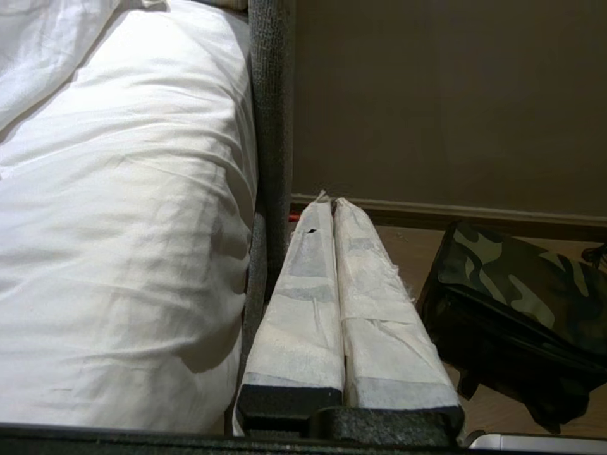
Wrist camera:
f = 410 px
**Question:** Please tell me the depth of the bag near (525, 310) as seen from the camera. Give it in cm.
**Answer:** 72.4cm

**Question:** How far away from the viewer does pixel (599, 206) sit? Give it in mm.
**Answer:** 1005mm

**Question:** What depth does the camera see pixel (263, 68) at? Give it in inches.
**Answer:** 19.3in

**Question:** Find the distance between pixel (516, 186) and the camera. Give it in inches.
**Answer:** 38.2in

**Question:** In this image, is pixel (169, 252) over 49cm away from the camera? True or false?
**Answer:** false

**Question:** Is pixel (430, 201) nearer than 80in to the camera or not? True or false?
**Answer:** true

